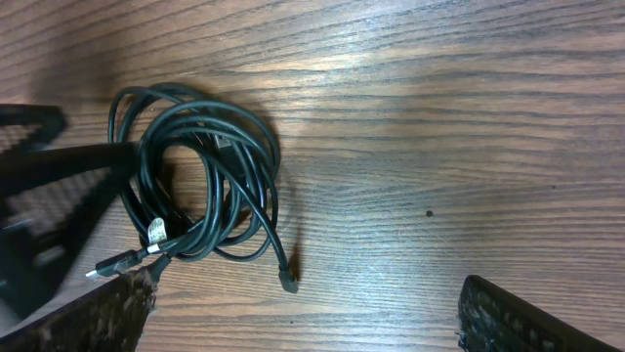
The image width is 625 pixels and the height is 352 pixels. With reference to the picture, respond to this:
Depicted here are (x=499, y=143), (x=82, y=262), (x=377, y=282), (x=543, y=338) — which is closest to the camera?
(x=543, y=338)

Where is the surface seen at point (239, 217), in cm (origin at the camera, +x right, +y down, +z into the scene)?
(-4.7, 2.9, 21.3)

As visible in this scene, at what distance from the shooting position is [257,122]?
184mm

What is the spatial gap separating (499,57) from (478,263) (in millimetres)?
112

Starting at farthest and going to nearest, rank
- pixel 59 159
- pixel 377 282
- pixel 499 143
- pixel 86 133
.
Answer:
1. pixel 86 133
2. pixel 377 282
3. pixel 499 143
4. pixel 59 159

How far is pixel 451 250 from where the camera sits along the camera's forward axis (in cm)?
18.3

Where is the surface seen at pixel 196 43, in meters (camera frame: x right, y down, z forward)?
(-0.065, -0.075, 0.181)

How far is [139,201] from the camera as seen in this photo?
0.216 meters

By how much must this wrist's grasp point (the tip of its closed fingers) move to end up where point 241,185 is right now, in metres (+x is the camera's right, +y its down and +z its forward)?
(-0.039, -0.029, 0.087)

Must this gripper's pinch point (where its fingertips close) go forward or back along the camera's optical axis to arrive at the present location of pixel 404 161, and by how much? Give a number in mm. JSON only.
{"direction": "forward", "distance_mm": 78}

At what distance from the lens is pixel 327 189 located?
0.191 meters

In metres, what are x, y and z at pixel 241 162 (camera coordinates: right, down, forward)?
(-0.040, -0.007, 0.185)

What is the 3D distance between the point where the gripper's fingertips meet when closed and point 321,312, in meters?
0.146

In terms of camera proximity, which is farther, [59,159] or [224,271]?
[224,271]

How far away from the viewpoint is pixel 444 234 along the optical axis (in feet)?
0.593

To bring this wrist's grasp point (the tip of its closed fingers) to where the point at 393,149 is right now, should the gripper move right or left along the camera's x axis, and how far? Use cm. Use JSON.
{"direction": "right", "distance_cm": 4.5}

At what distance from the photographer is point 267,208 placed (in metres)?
0.205

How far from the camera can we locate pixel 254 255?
21.8 cm

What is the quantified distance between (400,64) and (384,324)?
16.7cm

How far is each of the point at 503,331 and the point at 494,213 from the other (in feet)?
0.358

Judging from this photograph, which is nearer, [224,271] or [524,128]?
[524,128]

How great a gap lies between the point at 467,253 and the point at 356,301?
78 mm

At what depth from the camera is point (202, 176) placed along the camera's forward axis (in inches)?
8.31

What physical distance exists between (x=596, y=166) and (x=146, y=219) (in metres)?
0.259

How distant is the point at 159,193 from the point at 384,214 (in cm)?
14.7

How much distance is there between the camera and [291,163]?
191mm

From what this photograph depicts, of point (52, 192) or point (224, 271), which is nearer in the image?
point (52, 192)
